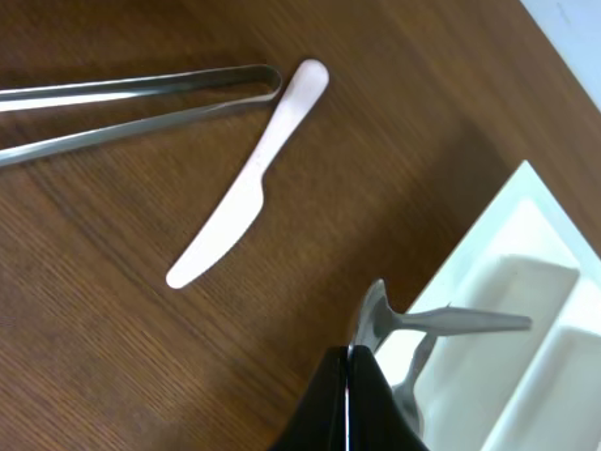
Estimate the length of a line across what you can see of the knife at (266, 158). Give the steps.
Physical size ≈ 17.2 cm
Edges: (187, 283), (325, 67)
Size in pixels = √((325 - 187)² + (283 - 67)²) = 256 px
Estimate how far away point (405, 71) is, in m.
0.340
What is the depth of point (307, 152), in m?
0.289
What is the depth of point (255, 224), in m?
0.264
